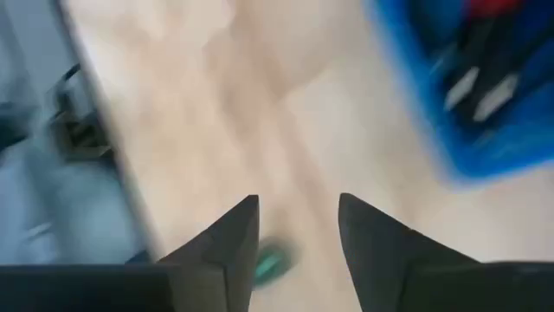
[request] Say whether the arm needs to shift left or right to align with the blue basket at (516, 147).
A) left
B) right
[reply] B
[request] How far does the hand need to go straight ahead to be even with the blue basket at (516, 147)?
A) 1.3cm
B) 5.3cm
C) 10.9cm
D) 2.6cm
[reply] D
